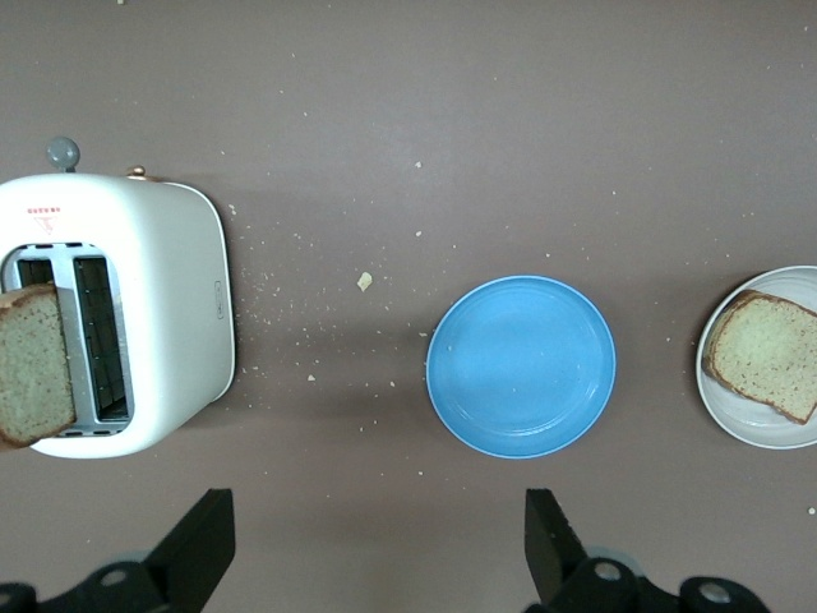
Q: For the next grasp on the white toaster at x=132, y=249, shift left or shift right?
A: Left
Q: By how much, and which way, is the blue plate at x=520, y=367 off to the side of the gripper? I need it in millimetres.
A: 126 millimetres right
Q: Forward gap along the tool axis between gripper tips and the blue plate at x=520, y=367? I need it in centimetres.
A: Approximately 37.0 centimetres
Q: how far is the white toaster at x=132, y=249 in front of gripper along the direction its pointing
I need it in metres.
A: Approximately 0.206 metres
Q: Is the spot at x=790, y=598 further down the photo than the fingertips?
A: Yes
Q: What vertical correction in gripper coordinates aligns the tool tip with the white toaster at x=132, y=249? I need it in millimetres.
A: 91 millimetres up
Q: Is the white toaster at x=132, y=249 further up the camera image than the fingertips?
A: Yes
